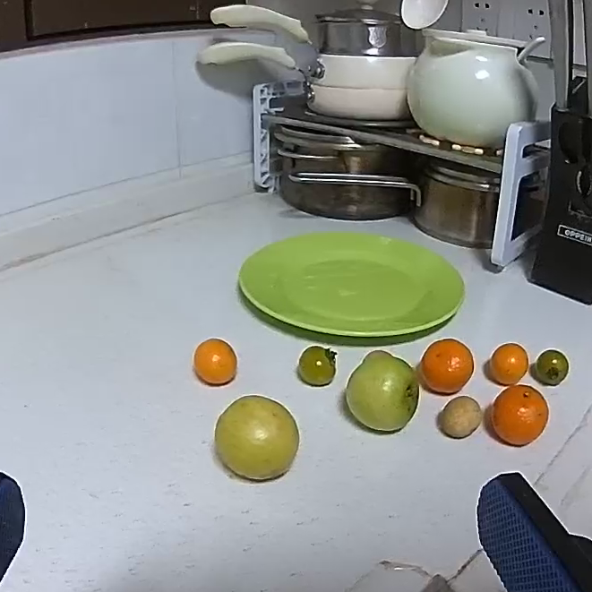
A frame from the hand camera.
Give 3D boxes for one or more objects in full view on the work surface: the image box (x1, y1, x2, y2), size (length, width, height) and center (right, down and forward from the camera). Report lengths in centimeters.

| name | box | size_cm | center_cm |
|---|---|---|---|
| yellow-green round fruit | [214, 395, 299, 481] | [4.9, 3.1, 4.6] | [-2.3, 9.0, 31.9] |

